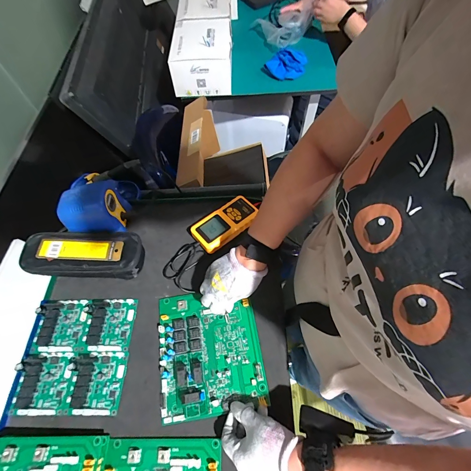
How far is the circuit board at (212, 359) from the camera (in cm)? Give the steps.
Opposite edges: (190, 294), (190, 421)
Actual span ~ 21.8 cm
Span in the image = 421 - 294 = 127 px
Focal length ~ 270 px
Depth = focal length * actual span / span in the image = 270 * 21.8 / 127 = 46.3 cm
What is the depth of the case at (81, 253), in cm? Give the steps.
Opposite edges: (19, 256), (144, 255)
Actual span ~ 25.5 cm
Span in the image = sqrt((144 - 19)**2 + (256 - 255)**2) = 125 px
Depth = focal length * actual span / span in the image = 270 * 25.5 / 125 = 55.1 cm
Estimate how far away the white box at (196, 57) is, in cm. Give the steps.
Opposite edges: (198, 19), (198, 97)
Actual span ~ 27.3 cm
Span in the image = 97 - 19 = 78 px
Depth = focal length * actual span / span in the image = 270 * 27.3 / 78 = 94.5 cm
